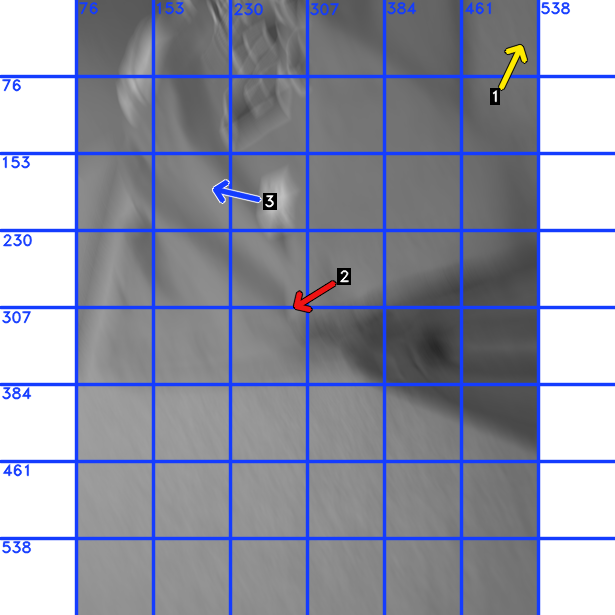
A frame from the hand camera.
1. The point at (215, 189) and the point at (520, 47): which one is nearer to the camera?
The point at (520, 47)
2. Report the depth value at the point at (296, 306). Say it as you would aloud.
Twelve centimetres
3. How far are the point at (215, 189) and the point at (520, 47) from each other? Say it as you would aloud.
Fifteen centimetres
